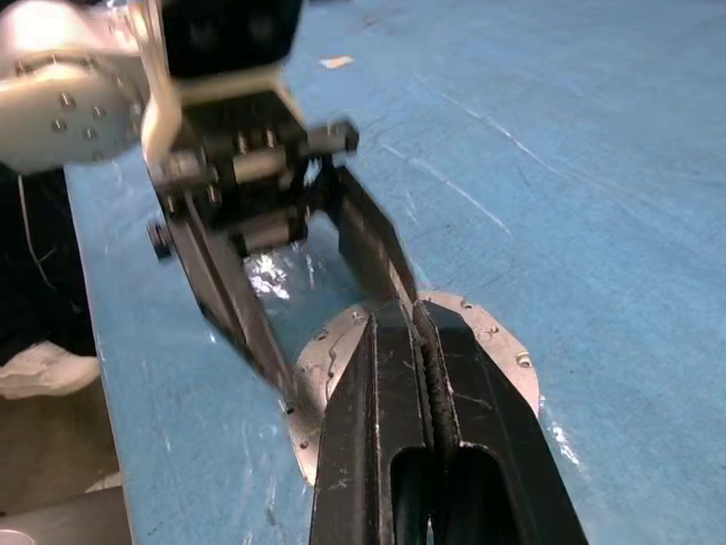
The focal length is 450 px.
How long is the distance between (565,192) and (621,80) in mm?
133

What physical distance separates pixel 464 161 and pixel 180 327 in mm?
207

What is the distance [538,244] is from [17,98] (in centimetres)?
24.0

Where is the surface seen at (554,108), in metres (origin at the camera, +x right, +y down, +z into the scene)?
(0.140, -0.120, 0.318)

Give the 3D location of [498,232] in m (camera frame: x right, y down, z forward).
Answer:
(0.079, -0.025, 0.253)

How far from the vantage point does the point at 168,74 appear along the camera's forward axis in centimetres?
13.1

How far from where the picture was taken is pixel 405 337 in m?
0.078

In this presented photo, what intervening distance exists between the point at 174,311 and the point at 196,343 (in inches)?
1.29

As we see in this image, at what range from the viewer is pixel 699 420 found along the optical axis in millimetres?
170

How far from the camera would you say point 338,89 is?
40.6cm

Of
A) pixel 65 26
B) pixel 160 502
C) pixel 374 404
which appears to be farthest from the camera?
pixel 160 502

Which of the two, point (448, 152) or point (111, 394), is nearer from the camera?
point (111, 394)

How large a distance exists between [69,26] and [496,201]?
0.732 ft

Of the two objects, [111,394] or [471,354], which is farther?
[111,394]

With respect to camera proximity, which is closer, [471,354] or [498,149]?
[471,354]

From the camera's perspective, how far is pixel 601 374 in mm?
189

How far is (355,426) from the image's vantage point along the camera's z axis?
0.065 meters

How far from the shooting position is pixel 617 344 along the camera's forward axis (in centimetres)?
19.6

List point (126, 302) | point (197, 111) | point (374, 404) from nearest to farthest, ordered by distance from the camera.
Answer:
point (374, 404), point (197, 111), point (126, 302)

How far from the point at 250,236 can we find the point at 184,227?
2.4cm

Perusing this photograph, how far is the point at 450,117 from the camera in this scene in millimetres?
338

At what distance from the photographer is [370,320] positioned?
0.275 ft

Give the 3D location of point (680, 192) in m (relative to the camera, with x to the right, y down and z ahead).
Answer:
(0.177, -0.046, 0.244)
